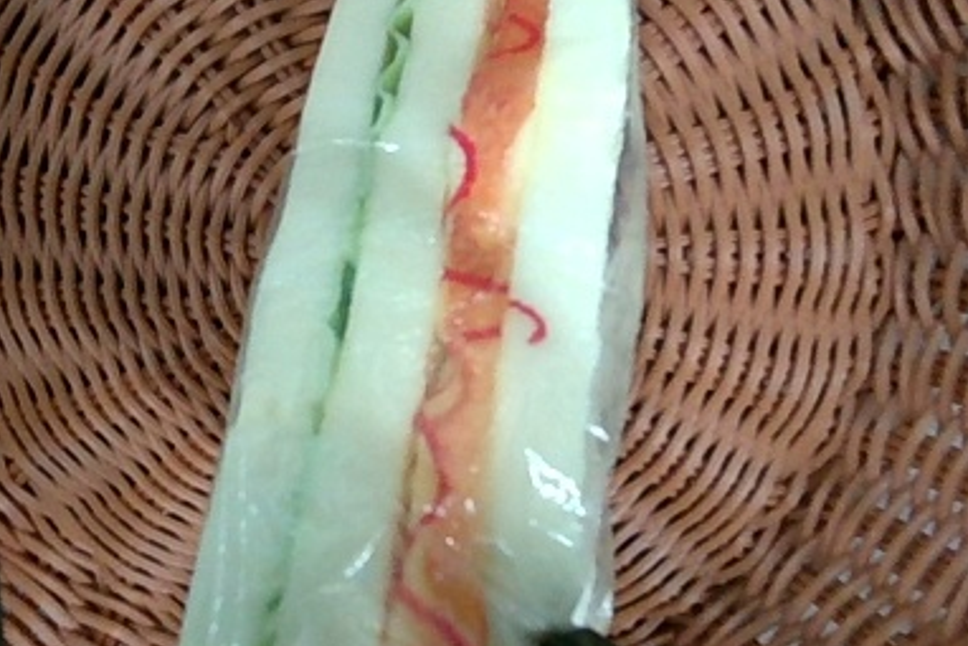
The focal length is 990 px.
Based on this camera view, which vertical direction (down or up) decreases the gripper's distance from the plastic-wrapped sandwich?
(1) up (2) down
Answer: 1
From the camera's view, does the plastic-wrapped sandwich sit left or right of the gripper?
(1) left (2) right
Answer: 2
